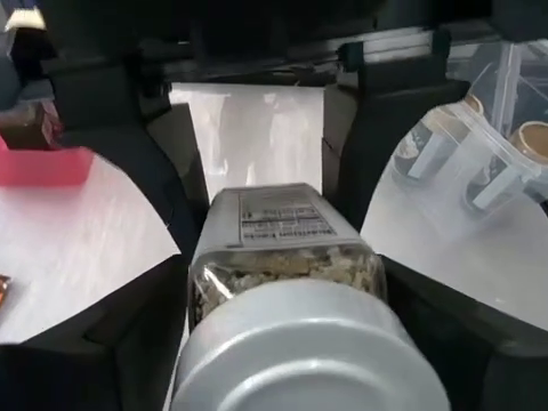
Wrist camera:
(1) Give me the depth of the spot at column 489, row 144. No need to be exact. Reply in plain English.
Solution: The spot at column 489, row 144 sits 14 in from the camera.
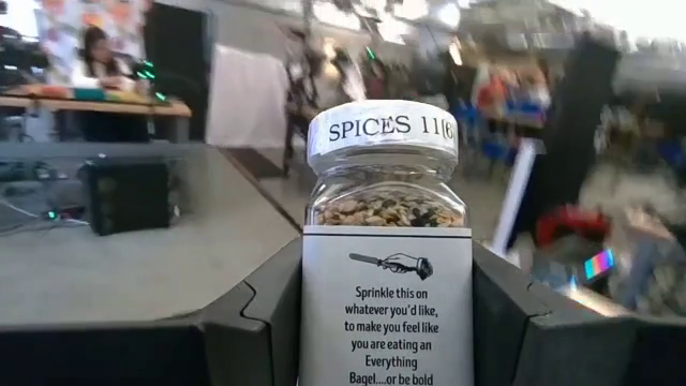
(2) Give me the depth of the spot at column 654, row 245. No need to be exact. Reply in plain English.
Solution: The spot at column 654, row 245 sits 52 in from the camera.
